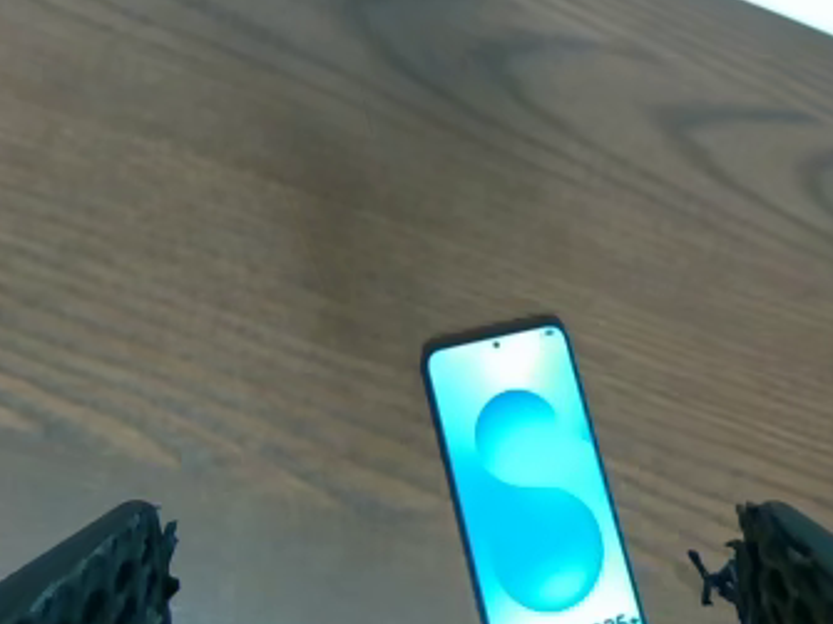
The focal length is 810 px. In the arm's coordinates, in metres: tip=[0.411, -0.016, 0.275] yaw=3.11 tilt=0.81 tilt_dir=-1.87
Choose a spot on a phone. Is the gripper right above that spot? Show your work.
Phone: pixel (530, 495)
Going straight down, the gripper lands at: (269, 530)
Offset right in the image: about 0.118 m
Offset up in the image: about 0.017 m
Image right, in the arm's axes = (cos(yaw), sin(yaw)) = (cos(3.11), sin(3.11)) = (-1.000, 0.032)
Image up, in the arm's axes = (-sin(yaw), cos(yaw)) = (-0.032, -1.000)
Move = offset right * image right + offset up * image up = 0.118 * (-1.000, 0.032) + 0.017 * (-0.032, -1.000) = (-0.119, -0.013) m
Goal = tip + move = (0.411, -0.016) + (-0.119, -0.013) = (0.292, -0.029) m
Distance to move = sqrt((-0.119)^2 + (-0.013)^2) = 0.120 m
Lined up (within 0.02 m)? 0.120 >= 0.02, so no
